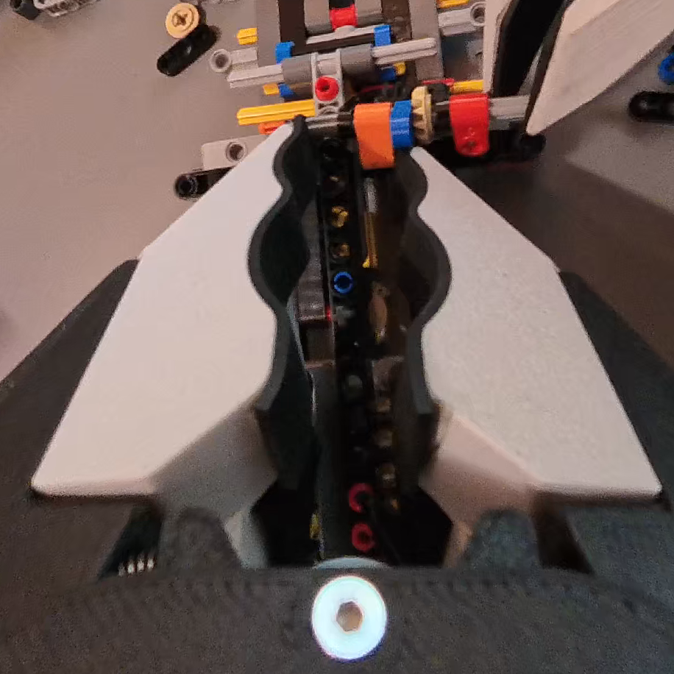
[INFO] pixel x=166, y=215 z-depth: 20 cm.
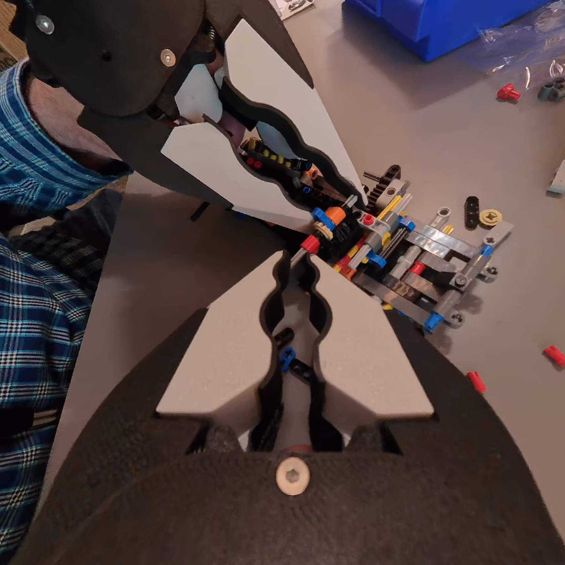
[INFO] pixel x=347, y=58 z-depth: 29 cm.
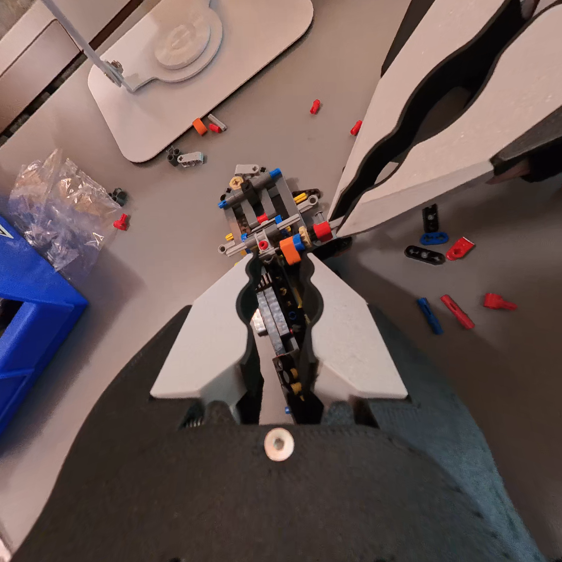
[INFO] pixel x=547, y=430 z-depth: 13 cm.
